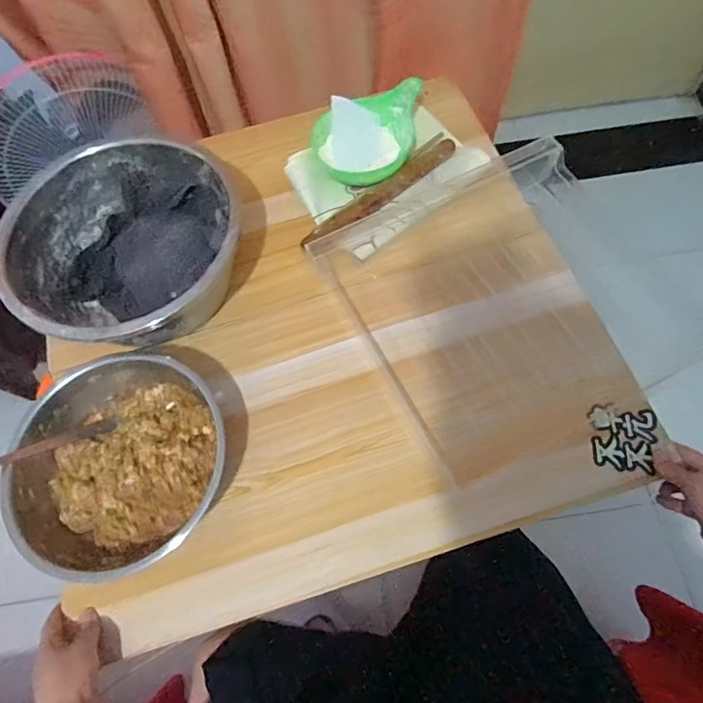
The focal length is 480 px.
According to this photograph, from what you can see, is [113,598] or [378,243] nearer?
[113,598]

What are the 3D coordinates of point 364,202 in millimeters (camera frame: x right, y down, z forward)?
(18, -210, 674)

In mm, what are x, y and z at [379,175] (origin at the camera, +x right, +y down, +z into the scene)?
(40, -250, 682)

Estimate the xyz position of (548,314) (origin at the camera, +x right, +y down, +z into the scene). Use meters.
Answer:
(0.251, -0.047, 0.609)

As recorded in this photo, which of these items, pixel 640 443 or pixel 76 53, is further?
pixel 76 53

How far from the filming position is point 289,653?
0.596 meters

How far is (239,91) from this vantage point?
1051 mm

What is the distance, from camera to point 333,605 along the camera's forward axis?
0.925 meters

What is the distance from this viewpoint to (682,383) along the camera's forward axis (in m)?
1.299

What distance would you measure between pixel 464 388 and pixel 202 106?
88.5cm

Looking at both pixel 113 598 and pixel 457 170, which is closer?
pixel 113 598

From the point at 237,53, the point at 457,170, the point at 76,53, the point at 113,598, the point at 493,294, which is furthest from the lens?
the point at 237,53

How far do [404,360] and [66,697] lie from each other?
1.521 ft

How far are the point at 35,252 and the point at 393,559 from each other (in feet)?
1.895

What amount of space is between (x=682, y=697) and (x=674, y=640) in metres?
0.073

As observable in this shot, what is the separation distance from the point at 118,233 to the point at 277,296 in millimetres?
245

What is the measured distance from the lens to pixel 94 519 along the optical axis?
0.513 meters

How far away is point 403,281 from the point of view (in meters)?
0.646

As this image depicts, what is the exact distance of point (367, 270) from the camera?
0.660 metres

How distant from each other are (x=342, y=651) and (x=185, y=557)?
24.4 cm

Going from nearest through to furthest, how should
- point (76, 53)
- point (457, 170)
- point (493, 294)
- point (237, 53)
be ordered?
point (493, 294), point (457, 170), point (76, 53), point (237, 53)

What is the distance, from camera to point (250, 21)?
0.949 m

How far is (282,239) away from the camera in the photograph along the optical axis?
0.688 metres
